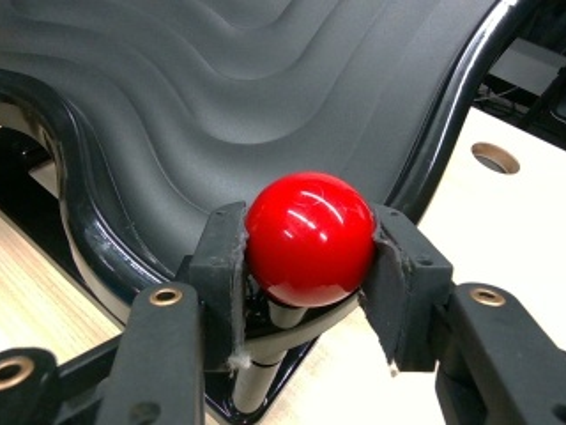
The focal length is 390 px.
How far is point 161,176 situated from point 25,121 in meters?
0.061

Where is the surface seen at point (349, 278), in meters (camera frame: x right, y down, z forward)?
(0.015, 0.015, 0.086)

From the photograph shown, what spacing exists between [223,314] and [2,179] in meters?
0.259

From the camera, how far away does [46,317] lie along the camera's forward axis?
0.201 m

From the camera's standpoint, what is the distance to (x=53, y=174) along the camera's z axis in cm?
26.9

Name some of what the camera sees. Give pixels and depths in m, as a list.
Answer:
- red ball knob (312, 239): 0.083 m

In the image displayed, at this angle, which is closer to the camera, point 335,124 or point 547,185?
point 335,124

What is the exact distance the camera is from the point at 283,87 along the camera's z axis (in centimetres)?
15.1

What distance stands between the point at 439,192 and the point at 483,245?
60mm

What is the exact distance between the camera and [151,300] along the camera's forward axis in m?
0.066

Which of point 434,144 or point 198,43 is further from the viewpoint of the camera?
point 198,43

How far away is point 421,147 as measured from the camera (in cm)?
13.5

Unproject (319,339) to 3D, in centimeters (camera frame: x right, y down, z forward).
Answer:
(2.1, 7.4, 22.5)

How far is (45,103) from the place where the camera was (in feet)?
0.470

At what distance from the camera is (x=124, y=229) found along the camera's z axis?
0.425 ft

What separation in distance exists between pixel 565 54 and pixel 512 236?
4.976 feet

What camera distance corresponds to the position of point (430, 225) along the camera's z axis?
1.022 ft

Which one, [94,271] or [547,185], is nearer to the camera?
[94,271]
